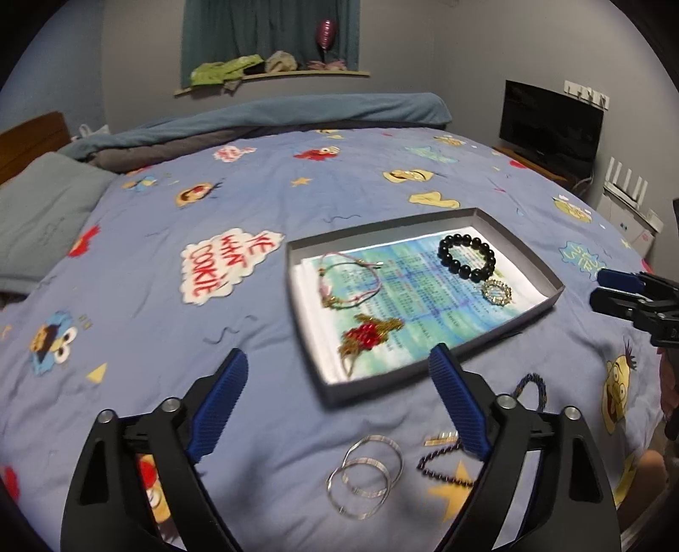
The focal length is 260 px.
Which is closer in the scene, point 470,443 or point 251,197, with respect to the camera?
point 470,443

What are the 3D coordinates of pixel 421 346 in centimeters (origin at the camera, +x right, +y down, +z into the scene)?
(7.6, 6.1, 22.9)

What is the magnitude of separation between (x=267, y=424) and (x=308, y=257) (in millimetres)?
205

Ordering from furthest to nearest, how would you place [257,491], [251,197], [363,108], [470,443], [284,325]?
[363,108] > [251,197] > [284,325] > [257,491] > [470,443]

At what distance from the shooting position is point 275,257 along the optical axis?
0.331m

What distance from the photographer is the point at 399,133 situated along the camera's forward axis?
910 mm

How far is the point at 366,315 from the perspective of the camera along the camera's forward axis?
25.9 centimetres

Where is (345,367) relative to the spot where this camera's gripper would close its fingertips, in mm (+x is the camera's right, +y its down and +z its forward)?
(6, 39, 86)

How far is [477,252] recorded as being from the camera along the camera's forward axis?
12.97 inches

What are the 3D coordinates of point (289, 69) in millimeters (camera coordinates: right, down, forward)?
(-420, -1763, 1625)

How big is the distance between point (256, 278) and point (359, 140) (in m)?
0.709

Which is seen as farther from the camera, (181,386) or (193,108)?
(193,108)

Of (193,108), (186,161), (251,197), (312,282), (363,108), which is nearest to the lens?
(312,282)

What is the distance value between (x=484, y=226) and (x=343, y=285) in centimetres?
24.1

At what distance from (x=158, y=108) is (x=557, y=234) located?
2427 mm

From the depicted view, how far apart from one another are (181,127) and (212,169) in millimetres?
438

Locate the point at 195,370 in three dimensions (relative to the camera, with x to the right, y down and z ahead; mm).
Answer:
(-133, 83, 205)

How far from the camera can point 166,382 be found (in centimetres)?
19.2

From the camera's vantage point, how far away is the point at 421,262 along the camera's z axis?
0.317 metres

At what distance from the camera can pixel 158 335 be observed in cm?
23.0

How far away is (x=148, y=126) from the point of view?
0.767 meters

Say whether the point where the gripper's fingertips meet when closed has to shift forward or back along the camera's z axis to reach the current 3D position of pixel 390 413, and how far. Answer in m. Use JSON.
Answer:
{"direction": "forward", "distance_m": 0.052}

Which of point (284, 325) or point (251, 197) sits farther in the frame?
point (251, 197)

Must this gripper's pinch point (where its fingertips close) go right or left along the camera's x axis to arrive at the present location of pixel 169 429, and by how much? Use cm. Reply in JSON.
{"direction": "left", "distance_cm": 4.9}

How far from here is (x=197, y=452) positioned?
0.180 feet

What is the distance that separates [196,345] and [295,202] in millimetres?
311

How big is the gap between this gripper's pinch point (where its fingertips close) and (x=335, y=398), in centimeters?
8.0
